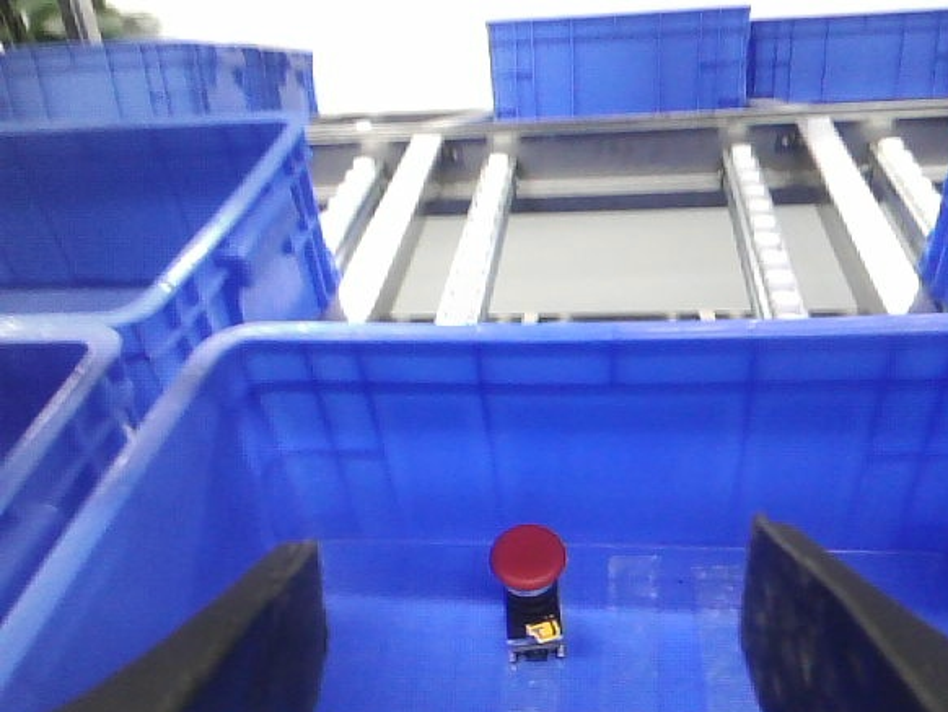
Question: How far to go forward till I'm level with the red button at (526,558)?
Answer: The approach-axis offset between the TCP and the red button at (526,558) is 24.0 centimetres.

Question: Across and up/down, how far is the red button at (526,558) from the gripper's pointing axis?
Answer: The alignment correction needed for the red button at (526,558) in the gripper's frame is 0.3 centimetres to the right and 15.4 centimetres down.

